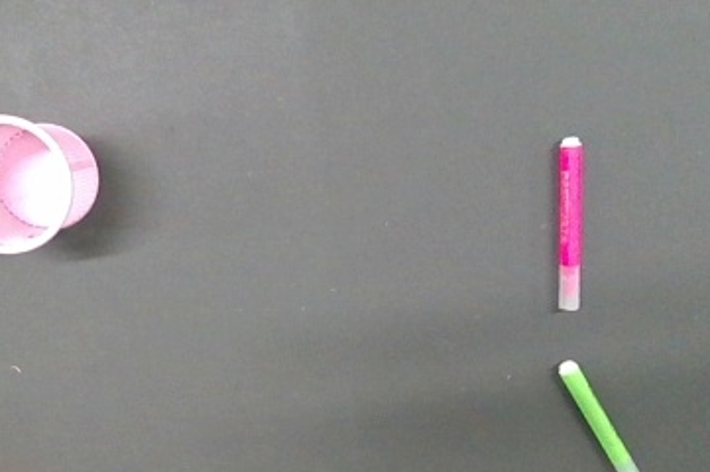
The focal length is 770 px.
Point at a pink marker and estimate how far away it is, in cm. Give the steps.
Position in the image: (571, 150)
Opposite edges: (571, 138), (571, 309)
Span in the image = 309 - 138 = 171 px
Real span ≈ 13.1 cm
Distance from the camera = focal length · real span / span in the image = 770 · 13.1 / 171 = 59.0 cm
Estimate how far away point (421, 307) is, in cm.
60.3
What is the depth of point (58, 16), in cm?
56.1
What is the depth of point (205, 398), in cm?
62.4
